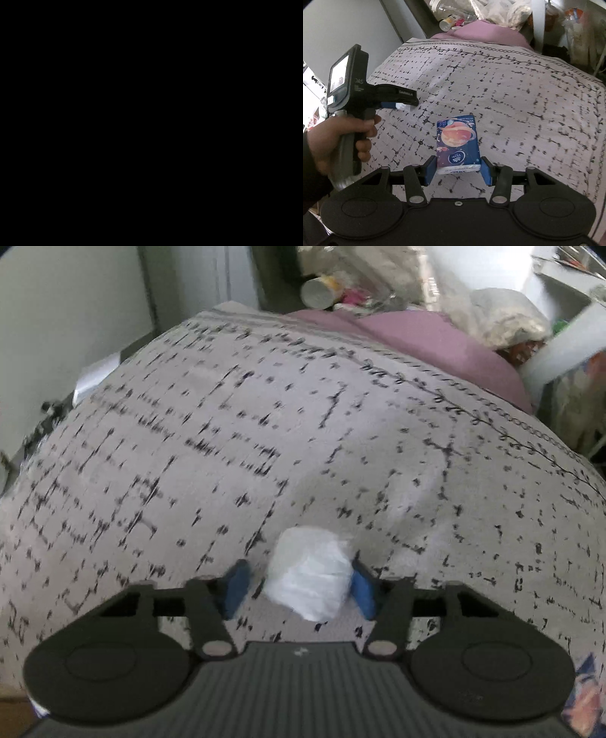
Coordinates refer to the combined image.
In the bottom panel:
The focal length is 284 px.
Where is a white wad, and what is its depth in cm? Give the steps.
Pixel: (309, 577)
Opposite edges: (297, 613), (323, 528)
Apparent size = √((323 - 297)² + (613 - 528)²) = 89 px
Physical size ≈ 4.4 cm
Distance = focal length · physical size / apparent size = 284 · 4.4 / 89 = 14.0 cm
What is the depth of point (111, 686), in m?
0.039
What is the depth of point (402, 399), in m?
0.217
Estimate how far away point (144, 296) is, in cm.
88.4
